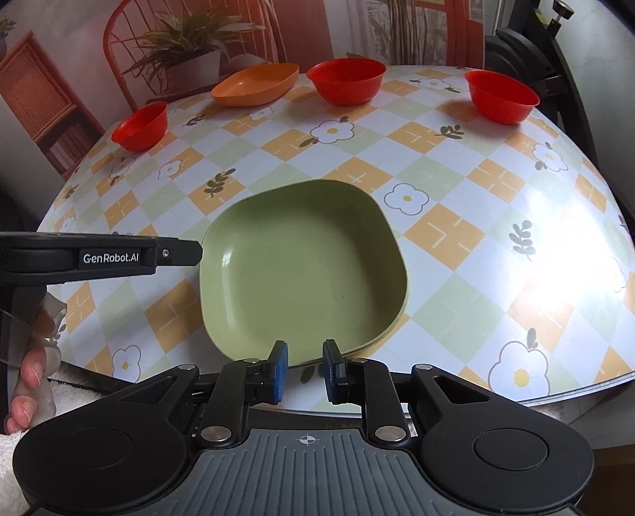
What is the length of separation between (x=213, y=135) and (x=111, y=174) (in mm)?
209

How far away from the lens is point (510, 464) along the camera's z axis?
0.131 feet

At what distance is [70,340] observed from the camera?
0.863 feet

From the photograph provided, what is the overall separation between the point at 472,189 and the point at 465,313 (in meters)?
0.144

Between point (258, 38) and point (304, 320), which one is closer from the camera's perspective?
point (304, 320)

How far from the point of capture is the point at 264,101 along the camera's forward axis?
0.420m

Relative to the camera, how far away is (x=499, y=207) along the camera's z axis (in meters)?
0.250

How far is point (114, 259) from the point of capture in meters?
0.122

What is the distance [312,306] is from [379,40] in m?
0.683

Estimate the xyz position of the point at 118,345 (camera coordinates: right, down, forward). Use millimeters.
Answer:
(-186, 69, 249)

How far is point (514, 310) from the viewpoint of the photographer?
199 millimetres

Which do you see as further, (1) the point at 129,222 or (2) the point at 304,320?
(1) the point at 129,222

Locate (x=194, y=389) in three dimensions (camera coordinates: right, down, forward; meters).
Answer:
(-0.033, 0.034, 0.081)

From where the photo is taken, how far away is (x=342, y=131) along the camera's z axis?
349 millimetres

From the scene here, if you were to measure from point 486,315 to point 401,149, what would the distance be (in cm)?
21.5

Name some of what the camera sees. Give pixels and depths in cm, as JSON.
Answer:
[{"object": "green square plate", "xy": [302, 270], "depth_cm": 22.7}, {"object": "potted plant", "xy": [187, 52], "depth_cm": 51.5}]

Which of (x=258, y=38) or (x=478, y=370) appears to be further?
(x=258, y=38)

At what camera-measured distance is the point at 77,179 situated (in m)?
0.468
